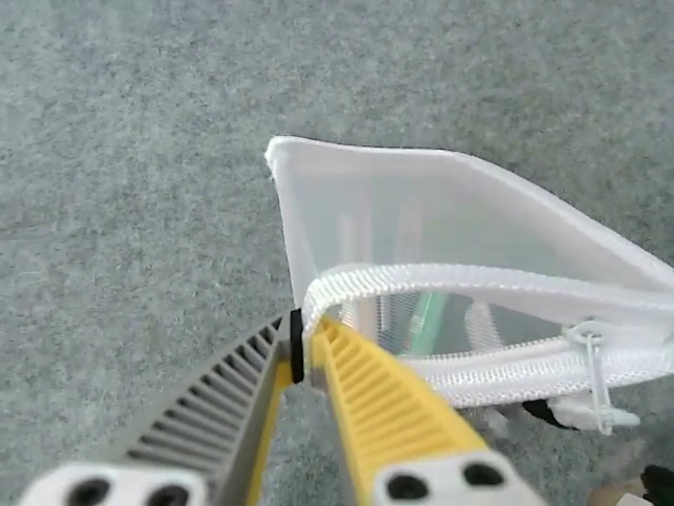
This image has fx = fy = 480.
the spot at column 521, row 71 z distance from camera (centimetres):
35
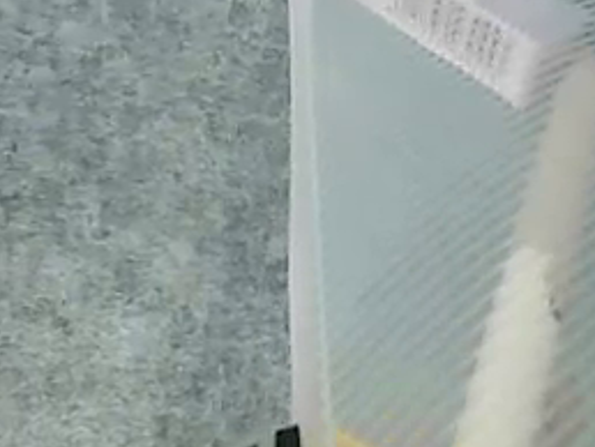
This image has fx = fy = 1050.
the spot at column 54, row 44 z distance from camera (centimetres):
22
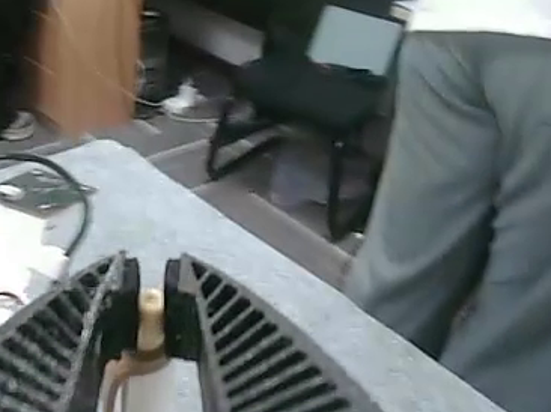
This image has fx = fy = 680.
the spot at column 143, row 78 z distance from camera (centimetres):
242
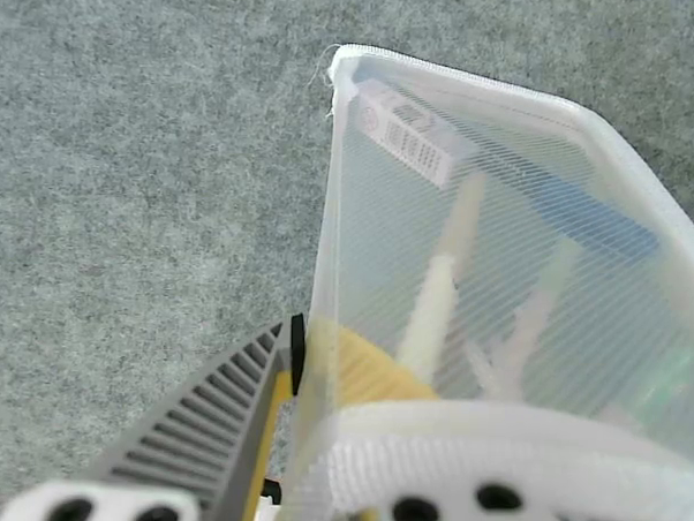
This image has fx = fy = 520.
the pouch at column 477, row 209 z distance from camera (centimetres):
18
